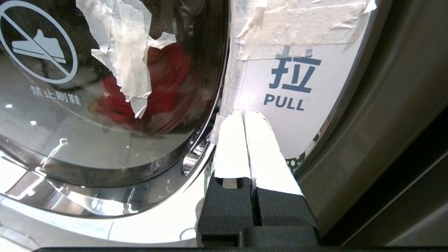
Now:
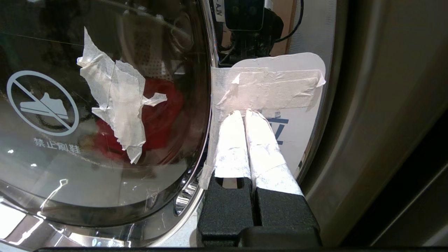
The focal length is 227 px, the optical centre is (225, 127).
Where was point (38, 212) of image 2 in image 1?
[38, 168]
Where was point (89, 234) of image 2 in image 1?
[89, 194]
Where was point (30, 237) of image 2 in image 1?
[30, 193]
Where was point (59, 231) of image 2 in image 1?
[58, 189]
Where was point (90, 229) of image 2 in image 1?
[91, 189]
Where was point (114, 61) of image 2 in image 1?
out of view
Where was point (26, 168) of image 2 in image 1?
[23, 123]
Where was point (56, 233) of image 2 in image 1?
[57, 191]
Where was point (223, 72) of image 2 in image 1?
out of view
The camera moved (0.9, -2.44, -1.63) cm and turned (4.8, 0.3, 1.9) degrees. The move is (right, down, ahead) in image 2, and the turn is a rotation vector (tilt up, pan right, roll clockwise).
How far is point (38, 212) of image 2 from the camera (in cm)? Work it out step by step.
Match in image 1: (38, 168)
Lens distortion: small
With the camera's turn undone = (38, 168) rotated by (-4.8, -0.3, -1.9) degrees = (34, 195)
Parallax in y = 195 − 212 = -17 px
Pixels from centre = 195 − 127 = 68 px
Depth = (focal length × move down − pixels from centre × move ahead) ÷ parallax = (227 × (-2.44) − 68 × (-1.63)) ÷ (-17) = (-553.88 − (-110.84)) ÷ (-17) = -443.04 ÷ (-17) = 26.1 cm
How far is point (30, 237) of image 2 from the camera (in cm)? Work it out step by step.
Match in image 1: (30, 193)
Lens distortion: small
With the camera's turn undone = (30, 193) rotated by (-4.8, -0.3, -1.9) degrees = (25, 221)
Parallax in y = 221 − 237 = -16 px
Pixels from centre = 221 − 127 = 94 px
Depth = (focal length × move down − pixels from centre × move ahead) ÷ parallax = (227 × (-2.44) − 94 × (-1.63)) ÷ (-16) = (-553.88 − (-153.22)) ÷ (-16) = -400.66 ÷ (-16) = 25.0 cm
